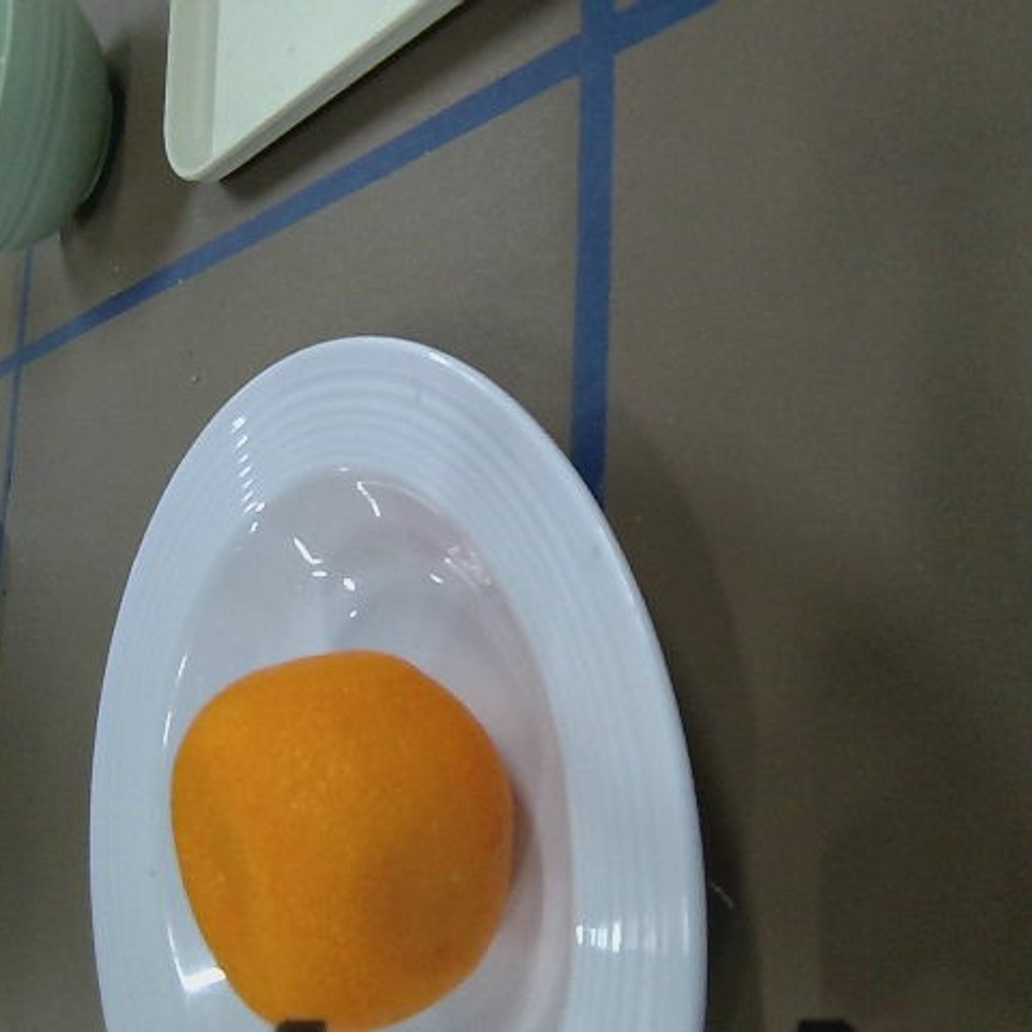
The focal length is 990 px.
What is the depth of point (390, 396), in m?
0.214
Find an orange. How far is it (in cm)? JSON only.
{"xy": [345, 805], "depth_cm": 18.4}
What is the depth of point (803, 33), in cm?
18.7
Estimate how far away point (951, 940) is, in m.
0.150
